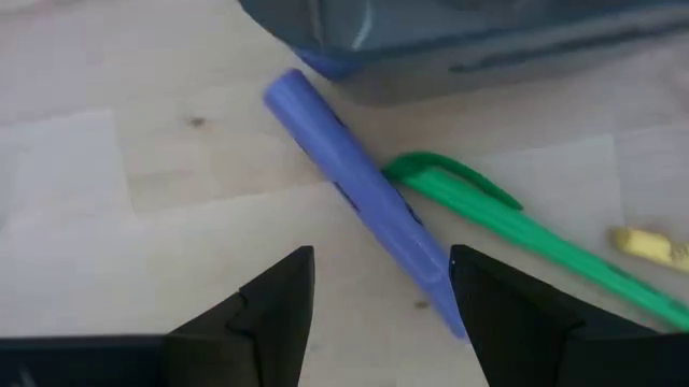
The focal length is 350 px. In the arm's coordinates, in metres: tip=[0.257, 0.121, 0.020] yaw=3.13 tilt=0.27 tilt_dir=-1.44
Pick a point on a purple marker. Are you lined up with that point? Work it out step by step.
Purple marker: pixel (361, 194)
Going straight down, the gripper lands at: (376, 239)
Offset right in the picture ≈ -0.006 m
Offset up in the picture ≈ 0.018 m
Picture right, in the arm's axes = (cos(yaw), sin(yaw)) = (cos(3.13), sin(3.13)) = (-1.000, 0.012)
Picture up, in the arm's axes = (-sin(yaw), cos(yaw)) = (-0.012, -1.000)
Move = offset right × picture right + offset up × picture up = -0.006 × (-1.000, 0.012) + 0.018 × (-0.012, -1.000) = (0.006, -0.018) m
New position = tip + move = (0.257, 0.121) + (0.006, -0.018) = (0.263, 0.103) m
Distance to move = √(0.006² + (-0.018)²) = 0.019 m
Lined up (within 0.02 m)? 0.019 < 0.02, so yes
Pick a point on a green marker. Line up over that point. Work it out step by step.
Green marker: pixel (517, 225)
Going straight down, the gripper lands at: (376, 239)
Offset right in the picture ≈ 0.056 m
Offset up in the picture ≈ 0.005 m
Picture right, in the arm's axes = (cos(yaw), sin(yaw)) = (cos(3.13), sin(3.13)) = (-1.000, 0.012)
Picture up, in the arm's axes = (-sin(yaw), cos(yaw)) = (-0.012, -1.000)
Move = offset right × picture right + offset up × picture up = 0.056 × (-1.000, 0.012) + 0.005 × (-0.012, -1.000) = (-0.056, -0.004) m
New position = tip + move = (0.257, 0.121) + (-0.056, -0.004) = (0.201, 0.117) m
Distance to move = √((-0.056)² + (-0.004)²) = 0.056 m
Lined up before moving (within 0.02 m)? 0.056 ≥ 0.02, so no
